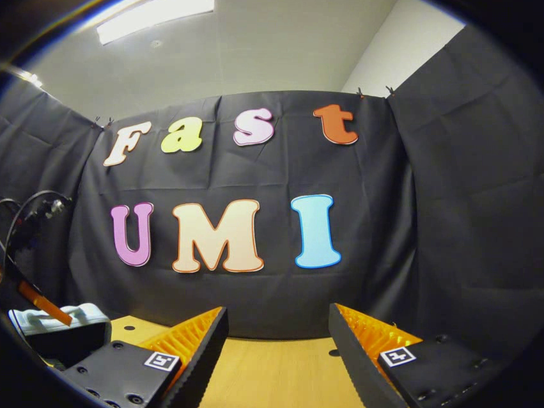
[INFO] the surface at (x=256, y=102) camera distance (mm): 971
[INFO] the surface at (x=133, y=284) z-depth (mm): 684
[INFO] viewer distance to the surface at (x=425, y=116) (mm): 681
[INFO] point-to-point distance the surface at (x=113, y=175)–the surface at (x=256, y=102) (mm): 887
